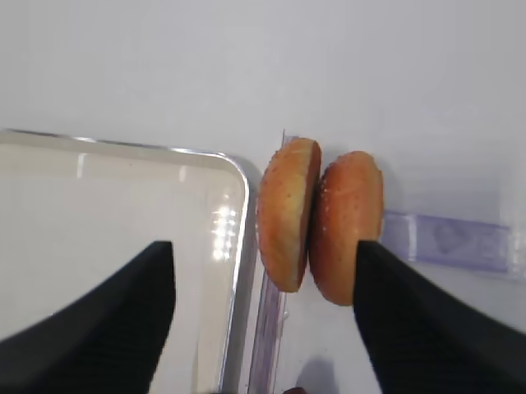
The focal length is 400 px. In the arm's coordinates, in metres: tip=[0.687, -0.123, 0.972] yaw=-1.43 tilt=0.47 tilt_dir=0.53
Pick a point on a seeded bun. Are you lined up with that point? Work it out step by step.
Seeded bun: at (347, 226)
Spot straight below the gripper: (292, 243)
Offset right in the image ≈ 0.026 m
Offset up in the image ≈ 0.008 m
Image right, in the arm's axes = (cos(yaw), sin(yaw)) = (cos(-1.43), sin(-1.43)) = (0.140, -0.990)
Image up, in the arm's axes = (-sin(yaw), cos(yaw)) = (0.990, 0.140)
Move = offset right * image right + offset up * image up = 0.026 * (0.140, -0.990) + 0.008 * (0.990, 0.140) = (0.012, -0.025) m
Goal = tip + move = (0.687, -0.123) + (0.012, -0.025) = (0.699, -0.148) m
Distance to move = sqrt(0.012^2 + (-0.025)^2) = 0.028 m
Lined up (within 0.02 m)? 0.028 >= 0.02, so no
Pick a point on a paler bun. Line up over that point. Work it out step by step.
Paler bun: at (288, 213)
Spot straight below the gripper: (292, 243)
Offset right in the image ≈ -0.002 m
Offset up in the image ≈ 0.014 m
Image right, in the arm's axes = (cos(yaw), sin(yaw)) = (cos(-1.43), sin(-1.43)) = (0.140, -0.990)
Image up, in the arm's axes = (-sin(yaw), cos(yaw)) = (0.990, 0.140)
Move = offset right * image right + offset up * image up = -0.002 * (0.140, -0.990) + 0.014 * (0.990, 0.140) = (0.014, 0.004) m
Goal = tip + move = (0.687, -0.123) + (0.014, 0.004) = (0.701, -0.119) m
Distance to move = sqrt(0.014^2 + 0.004^2) = 0.015 m
Lined up already (within 0.02 m)? 0.015 < 0.02, so yes
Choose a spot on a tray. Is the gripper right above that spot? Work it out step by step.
Tray: at (234, 246)
Spot straight below the gripper: (292, 243)
Offset right in the image ≈ -0.056 m
Offset up in the image ≈ -0.013 m
Image right, in the arm's axes = (cos(yaw), sin(yaw)) = (cos(-1.43), sin(-1.43)) = (0.140, -0.990)
Image up, in the arm's axes = (-sin(yaw), cos(yaw)) = (0.990, 0.140)
Move = offset right * image right + offset up * image up = -0.056 * (0.140, -0.990) + (-0.013) * (0.990, 0.140) = (-0.021, 0.054) m
Goal = tip + move = (0.687, -0.123) + (-0.021, 0.054) = (0.666, -0.069) m
Distance to move = sqrt((-0.021)^2 + 0.054^2) = 0.058 m
Lined up (within 0.02 m)? 0.058 >= 0.02, so no
